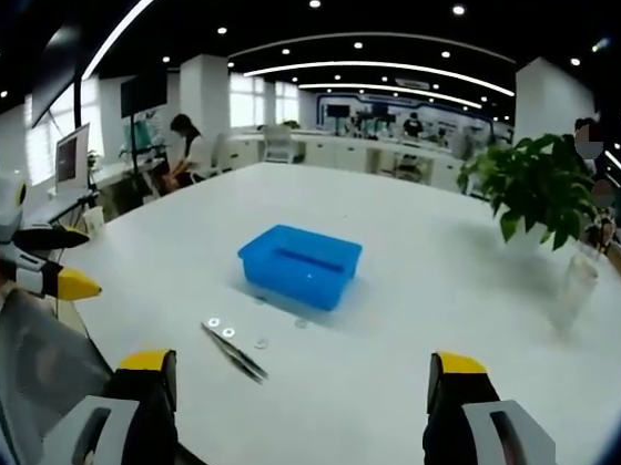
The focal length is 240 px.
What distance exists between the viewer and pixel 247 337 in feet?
0.88

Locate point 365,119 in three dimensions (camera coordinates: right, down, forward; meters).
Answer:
(1.328, -2.723, 5.056)

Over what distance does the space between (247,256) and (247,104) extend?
5998mm

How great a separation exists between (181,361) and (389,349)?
25.7 centimetres

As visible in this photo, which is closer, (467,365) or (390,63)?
(467,365)

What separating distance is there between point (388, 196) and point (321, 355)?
661 mm

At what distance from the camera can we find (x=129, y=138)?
1.40 meters

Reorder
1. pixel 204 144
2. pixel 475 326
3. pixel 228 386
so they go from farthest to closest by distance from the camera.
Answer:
pixel 204 144
pixel 475 326
pixel 228 386

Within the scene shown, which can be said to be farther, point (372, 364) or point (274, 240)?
point (274, 240)

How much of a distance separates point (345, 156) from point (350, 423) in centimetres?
278.4

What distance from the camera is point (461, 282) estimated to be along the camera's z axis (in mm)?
370

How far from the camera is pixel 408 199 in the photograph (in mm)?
778

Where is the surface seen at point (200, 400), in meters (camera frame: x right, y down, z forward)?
(-0.114, 0.176, 0.180)

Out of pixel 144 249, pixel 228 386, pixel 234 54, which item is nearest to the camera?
pixel 228 386

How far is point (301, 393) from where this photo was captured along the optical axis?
203 mm

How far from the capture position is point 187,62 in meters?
3.16

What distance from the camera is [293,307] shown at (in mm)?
322

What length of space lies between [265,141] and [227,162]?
0.88 meters

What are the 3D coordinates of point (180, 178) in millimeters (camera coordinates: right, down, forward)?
(-1290, -550, 2045)

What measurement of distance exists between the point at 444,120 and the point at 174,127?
5401 mm

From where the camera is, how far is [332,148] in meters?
2.74

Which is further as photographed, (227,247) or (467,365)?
(227,247)

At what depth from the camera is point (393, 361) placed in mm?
239
